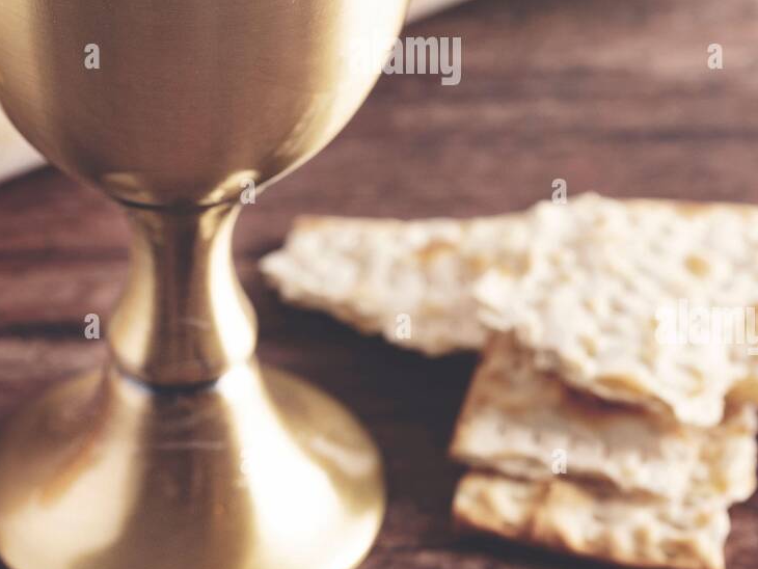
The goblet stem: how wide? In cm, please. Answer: 2.3 centimeters
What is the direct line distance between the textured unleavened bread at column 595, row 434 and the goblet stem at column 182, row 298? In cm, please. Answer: 8.2 centimeters
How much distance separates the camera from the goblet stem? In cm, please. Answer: 51.7 centimeters
